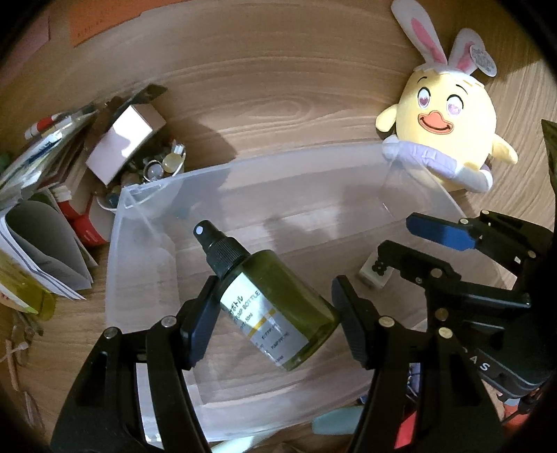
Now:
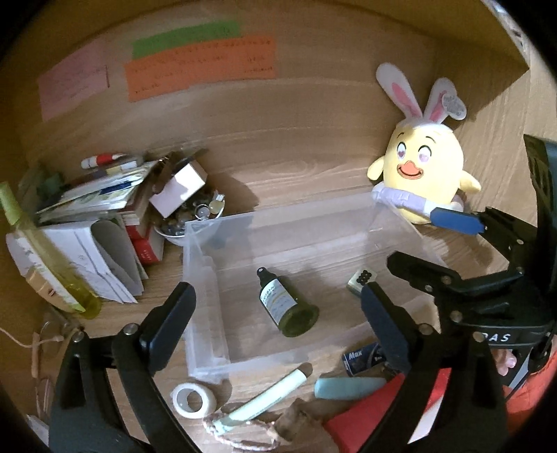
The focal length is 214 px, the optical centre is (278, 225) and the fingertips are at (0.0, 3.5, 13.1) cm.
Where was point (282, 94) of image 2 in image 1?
[268, 15]
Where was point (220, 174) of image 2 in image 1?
[184, 119]
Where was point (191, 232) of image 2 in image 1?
[130, 202]
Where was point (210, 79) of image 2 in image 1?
[168, 1]
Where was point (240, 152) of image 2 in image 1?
[210, 89]
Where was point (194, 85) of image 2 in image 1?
[147, 10]
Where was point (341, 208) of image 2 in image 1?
[346, 163]
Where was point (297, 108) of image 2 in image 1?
[289, 33]
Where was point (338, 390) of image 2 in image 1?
[343, 425]
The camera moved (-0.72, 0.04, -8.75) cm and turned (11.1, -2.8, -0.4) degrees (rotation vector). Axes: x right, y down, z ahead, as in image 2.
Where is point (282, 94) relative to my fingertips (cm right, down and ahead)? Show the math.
Match in image 1: (268, 15)
Lens distortion: too large to triangulate
Estimated depth ≈ 26.9 cm
Right of the camera ≈ 0.6 cm
Down from the camera ≈ -18.8 cm
Offset = (right, down, depth) - fingertips = (0.6, -18.8, 26.9) - (0.0, 3.5, 13.1) = (0.6, -22.3, 13.8) cm
Between the fingers? no
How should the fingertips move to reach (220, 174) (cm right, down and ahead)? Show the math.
Match in image 1: (184, 119)
Lens distortion: too large to triangulate
Estimated depth ≈ 32.6 cm
Right of the camera ≈ -9.1 cm
Down from the camera ≈ -8.1 cm
Offset = (right, down, depth) - fingertips = (-9.1, -8.1, 32.6) - (0.0, 3.5, 13.1) = (-9.1, -11.6, 19.5) cm
Between the fingers? no
